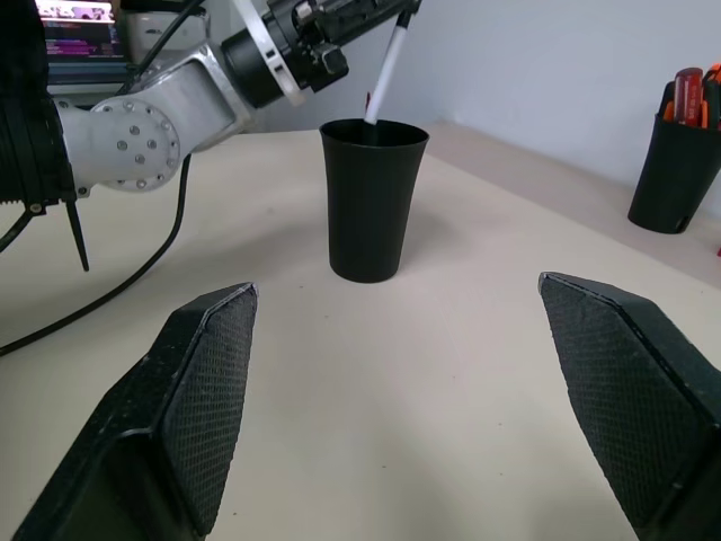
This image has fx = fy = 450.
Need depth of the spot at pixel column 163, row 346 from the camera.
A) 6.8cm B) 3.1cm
A) 6.8cm
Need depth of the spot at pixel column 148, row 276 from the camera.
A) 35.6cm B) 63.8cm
A) 35.6cm
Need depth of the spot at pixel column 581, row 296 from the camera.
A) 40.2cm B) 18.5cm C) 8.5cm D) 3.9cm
C) 8.5cm
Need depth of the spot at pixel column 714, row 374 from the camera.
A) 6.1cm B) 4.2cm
A) 6.1cm
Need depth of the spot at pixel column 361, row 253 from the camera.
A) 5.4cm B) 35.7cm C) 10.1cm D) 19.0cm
B) 35.7cm
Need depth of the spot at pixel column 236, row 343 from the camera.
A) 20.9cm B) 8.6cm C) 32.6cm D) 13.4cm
B) 8.6cm
